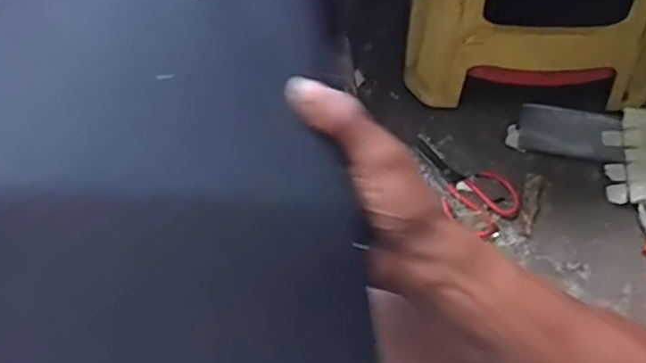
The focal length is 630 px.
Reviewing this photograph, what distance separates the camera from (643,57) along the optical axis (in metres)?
0.818

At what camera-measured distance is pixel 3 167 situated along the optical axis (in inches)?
11.04

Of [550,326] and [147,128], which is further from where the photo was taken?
[550,326]

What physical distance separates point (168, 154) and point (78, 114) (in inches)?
1.68

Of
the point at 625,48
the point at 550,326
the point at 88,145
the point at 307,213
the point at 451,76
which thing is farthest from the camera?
the point at 451,76

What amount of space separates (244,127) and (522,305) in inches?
8.13

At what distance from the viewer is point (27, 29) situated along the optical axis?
283 millimetres

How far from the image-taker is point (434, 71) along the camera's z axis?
0.890 metres

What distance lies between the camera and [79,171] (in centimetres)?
29.5

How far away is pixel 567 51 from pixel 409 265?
0.542m

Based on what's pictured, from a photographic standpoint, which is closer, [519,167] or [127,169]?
[127,169]

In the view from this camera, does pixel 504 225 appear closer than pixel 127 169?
No

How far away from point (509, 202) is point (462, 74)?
0.193 m

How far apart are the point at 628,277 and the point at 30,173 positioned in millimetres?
773

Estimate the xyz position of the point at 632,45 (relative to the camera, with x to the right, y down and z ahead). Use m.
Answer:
(0.400, -0.175, 0.784)

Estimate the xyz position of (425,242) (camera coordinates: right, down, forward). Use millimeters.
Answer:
(61, 36, 375)

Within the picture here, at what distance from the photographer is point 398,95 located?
3.108 ft

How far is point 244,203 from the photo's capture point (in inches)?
12.54

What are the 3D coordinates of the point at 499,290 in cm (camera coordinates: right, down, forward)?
(11.0, 6.8, 38.7)

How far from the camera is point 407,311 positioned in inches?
19.48

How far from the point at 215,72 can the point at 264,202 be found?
0.227ft

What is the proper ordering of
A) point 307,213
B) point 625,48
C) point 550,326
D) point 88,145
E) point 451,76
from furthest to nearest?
point 451,76, point 625,48, point 550,326, point 307,213, point 88,145

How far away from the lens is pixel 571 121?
90.5 centimetres
